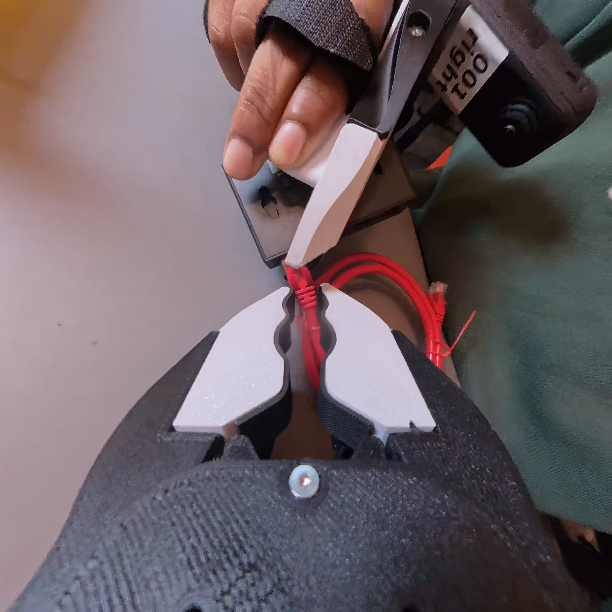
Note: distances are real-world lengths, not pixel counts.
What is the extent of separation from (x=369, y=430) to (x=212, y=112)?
0.21 m

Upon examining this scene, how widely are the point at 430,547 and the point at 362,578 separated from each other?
12 mm

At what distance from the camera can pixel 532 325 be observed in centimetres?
19.9

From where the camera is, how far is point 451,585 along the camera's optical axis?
38 millimetres

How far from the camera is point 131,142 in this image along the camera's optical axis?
143mm

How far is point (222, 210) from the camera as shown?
16.0 centimetres

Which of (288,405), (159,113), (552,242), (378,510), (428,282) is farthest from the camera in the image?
(428,282)

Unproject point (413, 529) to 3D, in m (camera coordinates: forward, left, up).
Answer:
(0.044, -0.018, -0.038)

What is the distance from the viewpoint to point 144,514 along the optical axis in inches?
1.78

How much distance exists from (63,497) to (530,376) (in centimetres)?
28.5

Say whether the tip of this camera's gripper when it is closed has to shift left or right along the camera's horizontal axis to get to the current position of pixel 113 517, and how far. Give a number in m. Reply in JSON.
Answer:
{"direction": "left", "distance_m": 0.035}

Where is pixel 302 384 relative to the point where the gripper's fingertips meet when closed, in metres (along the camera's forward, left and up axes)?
(0.013, 0.002, -0.057)

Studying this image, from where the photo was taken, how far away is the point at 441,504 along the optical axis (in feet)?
0.15

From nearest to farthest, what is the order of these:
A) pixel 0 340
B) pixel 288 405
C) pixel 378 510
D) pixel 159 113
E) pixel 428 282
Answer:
pixel 378 510, pixel 288 405, pixel 0 340, pixel 159 113, pixel 428 282

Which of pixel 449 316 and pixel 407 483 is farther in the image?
pixel 449 316

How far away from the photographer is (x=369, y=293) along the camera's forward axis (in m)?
0.21

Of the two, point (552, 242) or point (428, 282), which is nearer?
point (552, 242)

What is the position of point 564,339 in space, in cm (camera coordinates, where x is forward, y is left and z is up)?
(18.7, -18.8, -2.4)

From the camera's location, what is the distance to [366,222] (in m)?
0.13

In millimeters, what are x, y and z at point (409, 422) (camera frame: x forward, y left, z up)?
(65, -26, -29)

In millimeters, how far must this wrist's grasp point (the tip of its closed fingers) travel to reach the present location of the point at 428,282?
165

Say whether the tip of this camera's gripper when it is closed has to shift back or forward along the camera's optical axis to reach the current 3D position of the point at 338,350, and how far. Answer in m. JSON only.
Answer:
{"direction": "back", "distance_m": 0.058}

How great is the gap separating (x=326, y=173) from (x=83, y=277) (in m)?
0.12

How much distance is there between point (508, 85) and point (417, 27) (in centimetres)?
7.7

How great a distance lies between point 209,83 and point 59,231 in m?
0.14

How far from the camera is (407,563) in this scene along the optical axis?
0.133ft

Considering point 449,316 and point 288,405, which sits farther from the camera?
point 449,316
